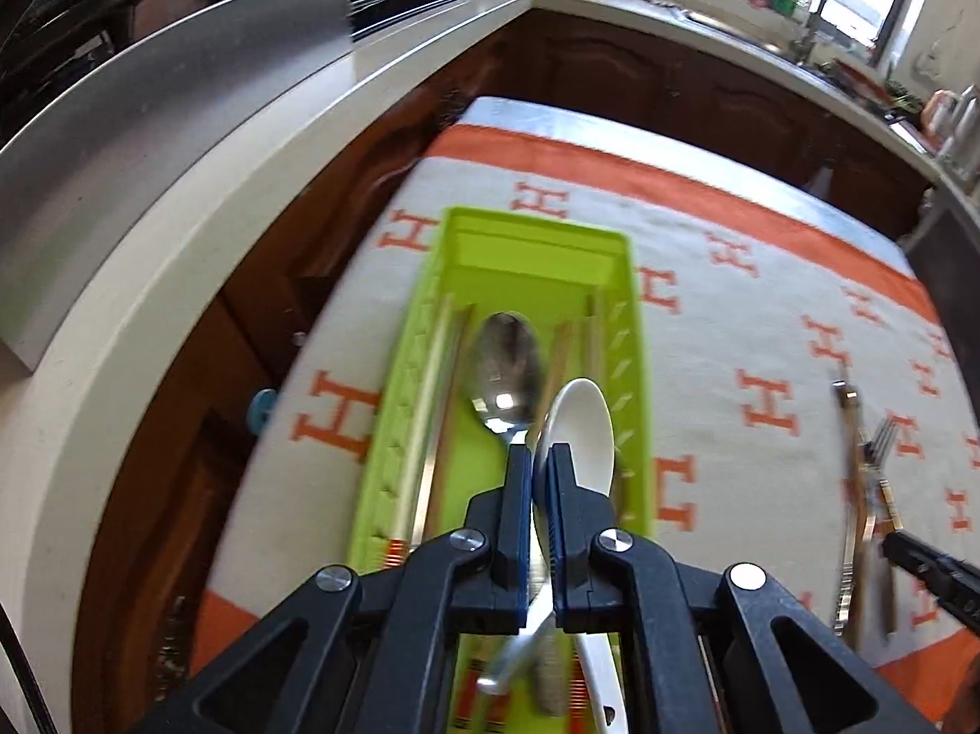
- With the gripper camera view in mind, would the polished steel spoon seen at (503, 370) be narrower than 0.02 metres?
1. No
2. Yes
- 1. No
- If the polished steel spoon seen at (503, 370) marks the destination, how far should the glossy white ceramic soup spoon seen at (579, 429) travel left/right, up/down and forward/back as the camera sees it?
1. 0.032 metres to the left, 0.019 metres up, 0.062 metres forward
2. 0.032 metres to the right, 0.019 metres up, 0.062 metres forward
- 1. 0.032 metres to the left, 0.019 metres up, 0.062 metres forward
